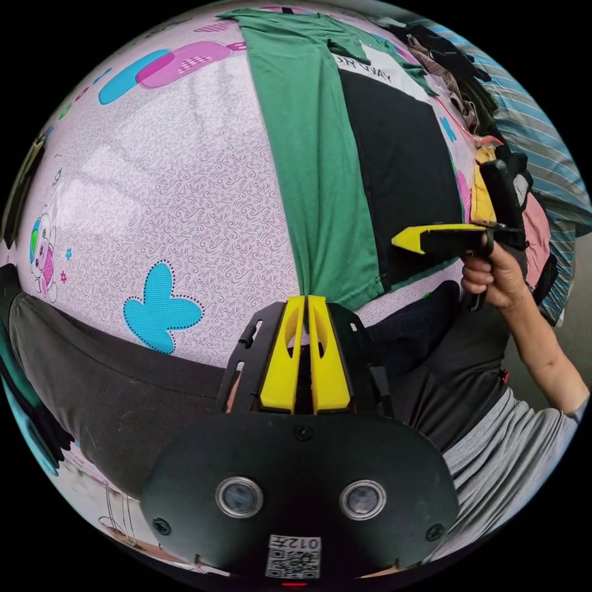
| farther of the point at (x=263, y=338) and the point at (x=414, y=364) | the point at (x=414, y=364) |
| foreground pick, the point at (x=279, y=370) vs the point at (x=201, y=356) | the point at (x=279, y=370) |
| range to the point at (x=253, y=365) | 2.9 in |
